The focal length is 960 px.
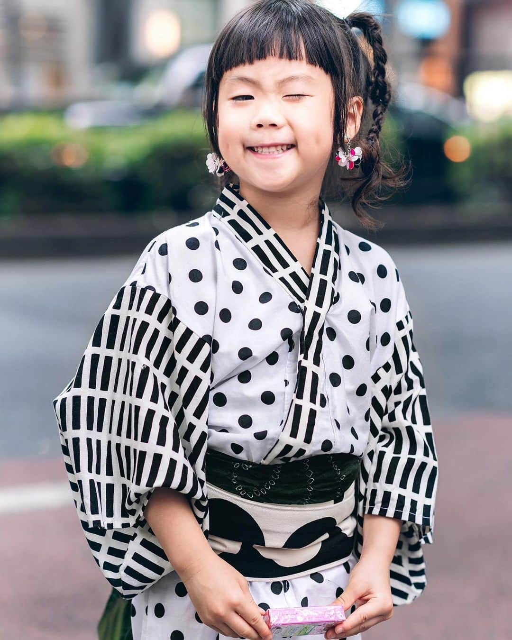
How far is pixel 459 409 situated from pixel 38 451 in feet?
7.34

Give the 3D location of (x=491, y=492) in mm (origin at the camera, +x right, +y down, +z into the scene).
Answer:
(995, 730, 4047)

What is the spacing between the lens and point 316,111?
1539 mm

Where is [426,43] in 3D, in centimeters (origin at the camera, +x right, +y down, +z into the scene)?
(348, -564, 1955)

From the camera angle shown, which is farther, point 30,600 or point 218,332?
point 30,600

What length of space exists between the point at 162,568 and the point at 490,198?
1134cm

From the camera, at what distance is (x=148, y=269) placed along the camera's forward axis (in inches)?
59.9

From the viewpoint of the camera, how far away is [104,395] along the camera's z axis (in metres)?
1.52

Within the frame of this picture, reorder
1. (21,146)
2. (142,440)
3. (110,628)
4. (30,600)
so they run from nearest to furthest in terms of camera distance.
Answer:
(142,440) < (110,628) < (30,600) < (21,146)

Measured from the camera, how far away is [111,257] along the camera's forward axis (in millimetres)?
9578

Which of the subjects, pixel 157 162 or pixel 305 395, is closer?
pixel 305 395

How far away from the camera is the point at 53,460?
14.5ft

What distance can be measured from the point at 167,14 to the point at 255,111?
69.7 feet

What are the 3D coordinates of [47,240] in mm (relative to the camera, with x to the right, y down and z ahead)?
(-2061, -784, 9453)

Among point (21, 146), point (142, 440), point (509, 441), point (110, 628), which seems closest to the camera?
point (142, 440)

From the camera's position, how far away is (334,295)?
1.58 m

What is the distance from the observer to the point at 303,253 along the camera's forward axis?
5.36 feet

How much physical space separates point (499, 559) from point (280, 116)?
2.40m

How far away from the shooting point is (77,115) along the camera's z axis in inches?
454

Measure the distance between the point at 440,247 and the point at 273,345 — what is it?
9.43 metres

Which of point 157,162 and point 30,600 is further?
point 157,162

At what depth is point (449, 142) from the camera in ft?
39.4

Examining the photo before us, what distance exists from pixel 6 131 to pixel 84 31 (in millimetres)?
12424
